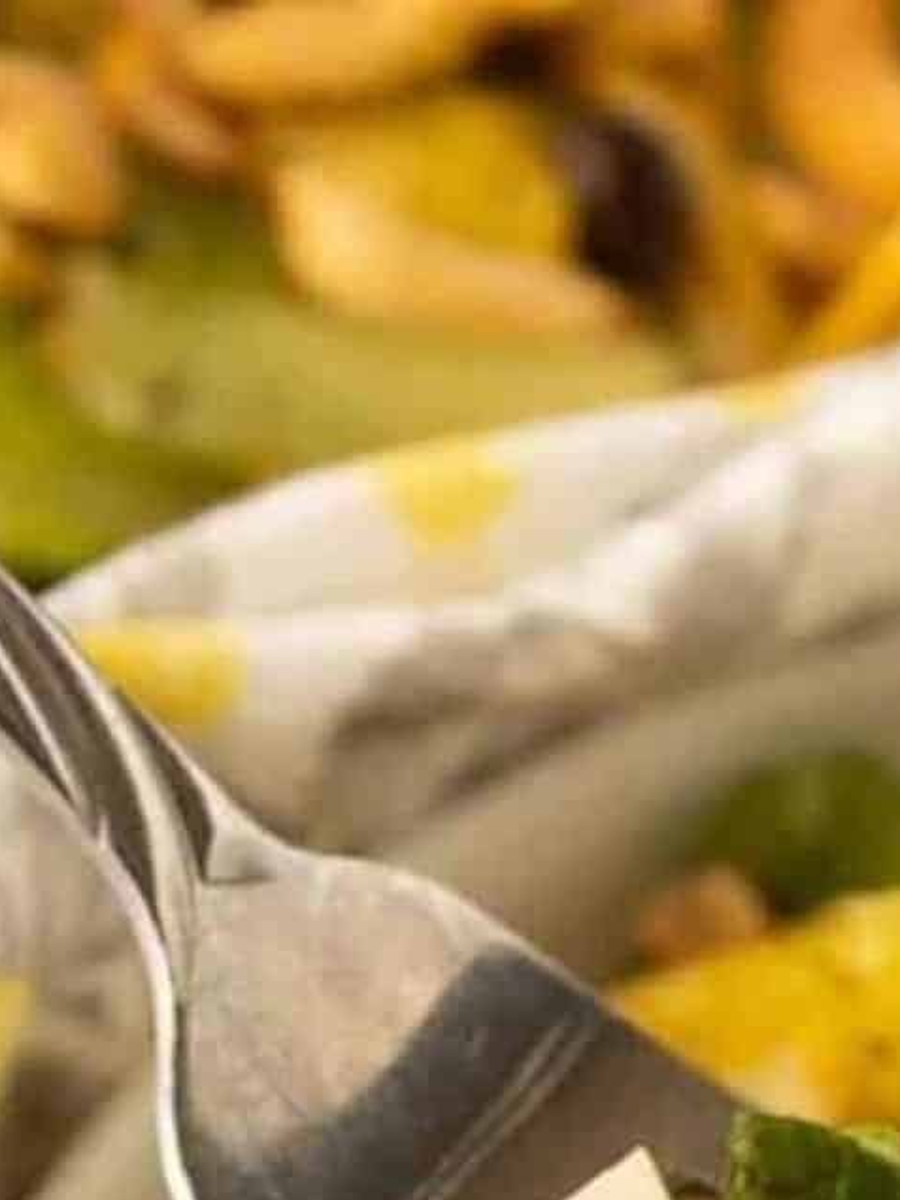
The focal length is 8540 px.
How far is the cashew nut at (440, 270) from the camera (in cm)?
50.3
